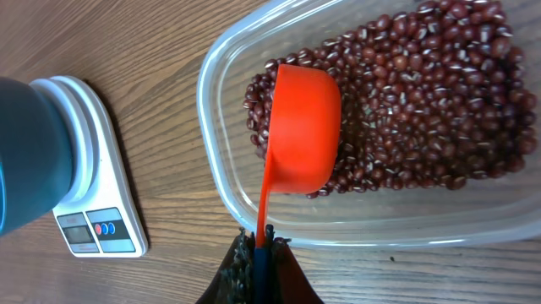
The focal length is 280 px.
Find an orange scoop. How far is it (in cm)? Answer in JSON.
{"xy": [305, 115], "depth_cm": 11.6}
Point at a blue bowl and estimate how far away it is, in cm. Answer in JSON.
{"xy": [36, 161], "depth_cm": 24.1}
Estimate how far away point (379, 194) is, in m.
0.185
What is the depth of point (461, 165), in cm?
13.1
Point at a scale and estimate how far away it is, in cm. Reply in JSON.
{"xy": [96, 216], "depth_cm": 31.6}
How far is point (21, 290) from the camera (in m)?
0.513
